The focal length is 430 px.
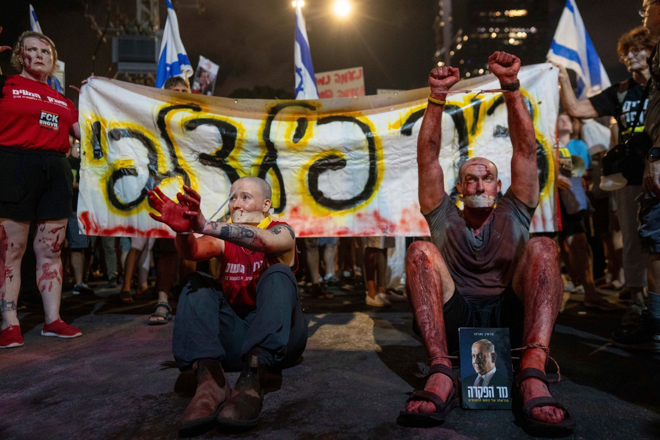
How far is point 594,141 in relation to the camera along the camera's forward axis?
5.95m

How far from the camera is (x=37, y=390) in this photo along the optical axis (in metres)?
1.97

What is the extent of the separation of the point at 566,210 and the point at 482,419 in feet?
11.1

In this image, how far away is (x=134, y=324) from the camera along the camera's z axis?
3.51 metres

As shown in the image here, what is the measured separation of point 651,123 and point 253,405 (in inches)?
111

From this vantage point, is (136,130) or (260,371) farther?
(136,130)

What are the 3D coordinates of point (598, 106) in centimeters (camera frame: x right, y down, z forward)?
(206, -87, 328)

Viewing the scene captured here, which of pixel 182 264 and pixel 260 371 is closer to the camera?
pixel 260 371

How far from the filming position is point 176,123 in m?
3.90

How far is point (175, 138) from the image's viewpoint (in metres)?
3.89

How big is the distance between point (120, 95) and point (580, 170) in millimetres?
4805

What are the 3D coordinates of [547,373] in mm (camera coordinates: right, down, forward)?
(1137, 806, 2242)

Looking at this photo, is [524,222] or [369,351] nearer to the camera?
[524,222]

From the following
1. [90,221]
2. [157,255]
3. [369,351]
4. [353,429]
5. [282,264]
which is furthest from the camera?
[157,255]

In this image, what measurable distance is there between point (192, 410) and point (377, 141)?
2.89 m

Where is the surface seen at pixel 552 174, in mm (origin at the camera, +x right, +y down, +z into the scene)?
(1879, -386, 3613)

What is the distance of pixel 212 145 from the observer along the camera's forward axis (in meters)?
3.90

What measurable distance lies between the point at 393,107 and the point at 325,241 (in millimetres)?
2769

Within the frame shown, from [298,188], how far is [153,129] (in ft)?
4.64

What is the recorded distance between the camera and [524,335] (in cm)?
182

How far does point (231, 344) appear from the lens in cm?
202

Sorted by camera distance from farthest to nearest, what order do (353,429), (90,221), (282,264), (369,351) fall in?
(90,221)
(369,351)
(282,264)
(353,429)

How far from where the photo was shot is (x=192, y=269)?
12.1 feet
